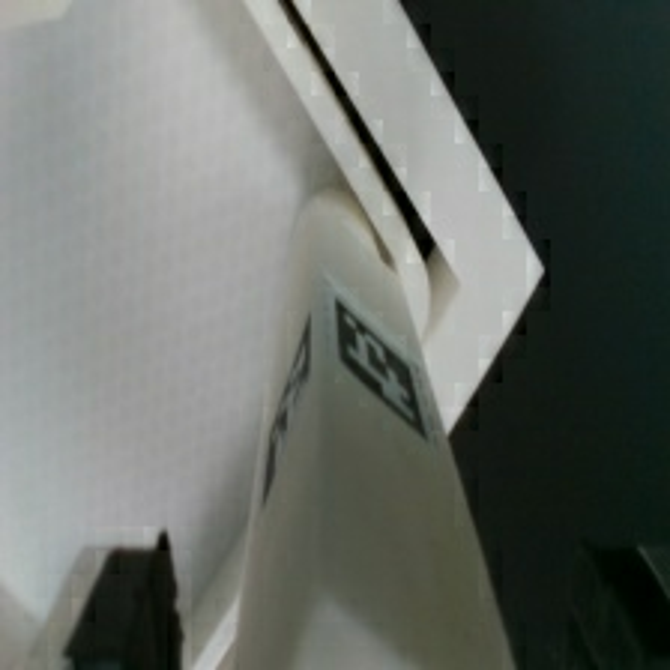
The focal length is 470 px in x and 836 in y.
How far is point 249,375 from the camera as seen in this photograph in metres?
0.18

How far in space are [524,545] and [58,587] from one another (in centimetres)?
20.1

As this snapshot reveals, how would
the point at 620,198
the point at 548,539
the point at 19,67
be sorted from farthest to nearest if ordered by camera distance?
1. the point at 548,539
2. the point at 620,198
3. the point at 19,67

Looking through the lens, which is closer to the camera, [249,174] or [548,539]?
[249,174]

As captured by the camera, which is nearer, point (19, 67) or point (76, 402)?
point (19, 67)

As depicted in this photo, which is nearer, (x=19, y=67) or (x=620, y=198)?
(x=19, y=67)

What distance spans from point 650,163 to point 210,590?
198 millimetres

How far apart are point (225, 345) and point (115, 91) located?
6.2 cm

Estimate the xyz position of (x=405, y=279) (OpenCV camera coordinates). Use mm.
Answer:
(21, -9, 151)

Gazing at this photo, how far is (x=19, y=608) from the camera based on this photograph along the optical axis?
0.654 ft

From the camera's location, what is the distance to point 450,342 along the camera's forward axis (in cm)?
15.5

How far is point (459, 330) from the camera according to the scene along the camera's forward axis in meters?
0.15

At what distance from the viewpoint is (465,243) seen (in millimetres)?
148

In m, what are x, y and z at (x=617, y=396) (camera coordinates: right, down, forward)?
(0.115, 0.016, 0.197)

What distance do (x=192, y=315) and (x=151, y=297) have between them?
1.5 cm

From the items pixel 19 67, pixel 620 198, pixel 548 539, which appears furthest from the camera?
pixel 548 539

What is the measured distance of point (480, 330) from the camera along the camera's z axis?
0.508 ft

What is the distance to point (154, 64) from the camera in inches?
6.22

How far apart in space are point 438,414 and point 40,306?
0.15 m

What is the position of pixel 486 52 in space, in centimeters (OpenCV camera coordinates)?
(5.1, -5.4, 16.5)

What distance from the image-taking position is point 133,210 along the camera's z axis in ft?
0.55

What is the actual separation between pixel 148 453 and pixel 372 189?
11.0 cm

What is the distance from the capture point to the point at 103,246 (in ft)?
0.56
